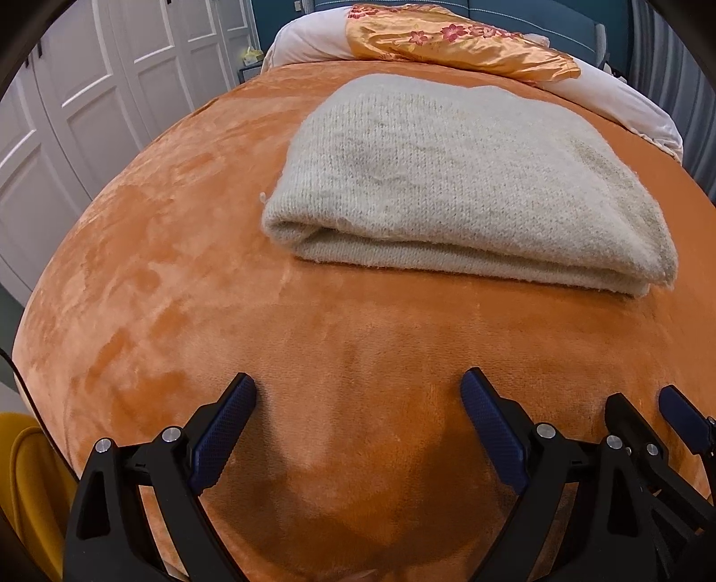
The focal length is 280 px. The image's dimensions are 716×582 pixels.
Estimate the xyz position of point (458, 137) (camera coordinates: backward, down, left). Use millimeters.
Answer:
(-115, -82, -49)

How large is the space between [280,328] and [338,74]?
657 mm

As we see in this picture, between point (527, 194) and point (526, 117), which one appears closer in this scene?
point (527, 194)

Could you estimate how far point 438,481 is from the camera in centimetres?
8.4

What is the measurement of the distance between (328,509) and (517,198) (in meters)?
0.149

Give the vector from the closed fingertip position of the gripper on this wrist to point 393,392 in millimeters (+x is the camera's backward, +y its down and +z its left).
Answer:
(25, 2, -13)

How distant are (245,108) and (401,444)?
51.6 cm

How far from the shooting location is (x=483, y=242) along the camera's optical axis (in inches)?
4.40

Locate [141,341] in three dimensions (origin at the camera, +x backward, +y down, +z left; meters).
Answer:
(-0.121, 0.023, 0.124)

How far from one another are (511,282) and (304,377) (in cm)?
11.4

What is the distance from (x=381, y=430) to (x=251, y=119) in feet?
1.363

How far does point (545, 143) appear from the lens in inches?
4.64

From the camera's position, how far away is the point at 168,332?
124mm

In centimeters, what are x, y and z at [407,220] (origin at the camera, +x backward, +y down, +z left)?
(-11.6, -3.4, -2.0)

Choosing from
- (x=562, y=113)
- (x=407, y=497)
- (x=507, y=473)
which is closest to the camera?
(x=507, y=473)

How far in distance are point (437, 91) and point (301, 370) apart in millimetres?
194

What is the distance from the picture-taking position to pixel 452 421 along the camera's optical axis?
0.097 m

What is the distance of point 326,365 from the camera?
4.47 inches

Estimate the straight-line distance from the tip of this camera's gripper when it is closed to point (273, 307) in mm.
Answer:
52

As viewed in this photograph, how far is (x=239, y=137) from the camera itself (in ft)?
0.907

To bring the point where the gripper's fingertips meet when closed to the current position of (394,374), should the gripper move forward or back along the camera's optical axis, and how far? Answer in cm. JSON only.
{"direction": "back", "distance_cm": 2.0}

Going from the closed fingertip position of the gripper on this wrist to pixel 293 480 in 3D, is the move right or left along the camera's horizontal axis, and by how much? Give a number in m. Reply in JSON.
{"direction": "left", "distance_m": 0.025}

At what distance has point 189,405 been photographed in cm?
10.3

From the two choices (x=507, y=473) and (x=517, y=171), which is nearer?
(x=507, y=473)

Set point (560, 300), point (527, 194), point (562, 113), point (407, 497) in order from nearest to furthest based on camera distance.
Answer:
point (407, 497) → point (527, 194) → point (560, 300) → point (562, 113)

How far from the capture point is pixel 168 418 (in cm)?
9.8

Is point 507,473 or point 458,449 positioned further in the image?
point 458,449
